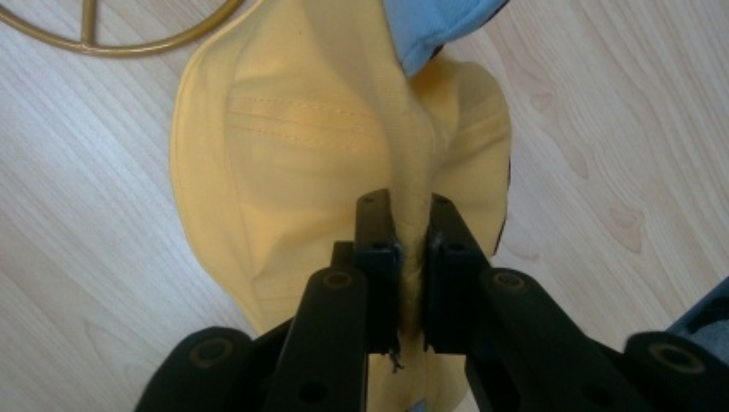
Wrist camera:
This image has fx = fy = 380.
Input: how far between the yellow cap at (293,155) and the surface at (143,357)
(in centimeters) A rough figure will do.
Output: I get 16 cm.
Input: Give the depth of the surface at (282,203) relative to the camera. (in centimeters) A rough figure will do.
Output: Estimated at 14 cm.
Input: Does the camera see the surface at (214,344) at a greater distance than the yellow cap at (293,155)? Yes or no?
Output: No.
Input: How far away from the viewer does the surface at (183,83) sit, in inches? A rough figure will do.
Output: It's about 7 in away.
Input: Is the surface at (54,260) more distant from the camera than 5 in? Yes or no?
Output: Yes.
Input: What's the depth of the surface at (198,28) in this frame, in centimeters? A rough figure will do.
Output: 19 cm.
